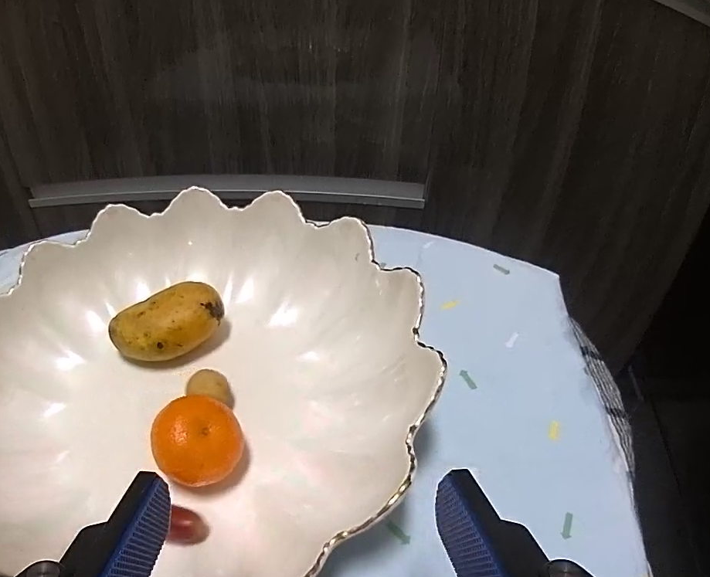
Input: What's the range from the camera to the spot at pixel column 39, row 260 in millimeters?
Output: 274 mm
Input: Looking at this photo, would you say the spot at pixel column 308, row 558 is nearer to the camera than the spot at pixel column 222, row 346? True or false?
Output: true
Input: Out of the spot at pixel column 363, row 21 and the spot at pixel column 424, row 402, which one is the farther away?
Output: the spot at pixel column 363, row 21
Input: depth from camera for the spot at pixel column 178, row 403
(in millimeters)
Output: 218 mm
Input: From this vantage point, how far off is the spot at pixel column 607, row 229 in millimeters?
Output: 611 mm
